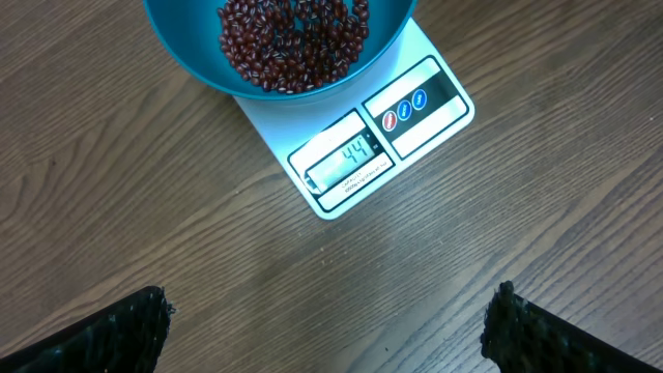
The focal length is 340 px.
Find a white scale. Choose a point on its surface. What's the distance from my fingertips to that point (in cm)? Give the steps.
Where the fingertips would meet: pixel (329, 306), depth ≈ 9.5 cm
White scale: pixel (348, 135), depth ≈ 26.6 cm
Forward = object depth − fingertip depth = 26.6 − 9.5 = 17.1 cm
Right of the fingertips ≈ 1.3 cm
Down from the fingertips ≈ -7.5 cm
Distance = √(forward² + right² + down²) = √(17.1² + 1.3² + (-7.5)²) = 18.7 cm
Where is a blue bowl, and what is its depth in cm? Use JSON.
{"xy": [184, 20], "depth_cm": 22.5}
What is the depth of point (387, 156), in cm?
26.6
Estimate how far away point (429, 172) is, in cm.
27.9
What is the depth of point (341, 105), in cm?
26.5
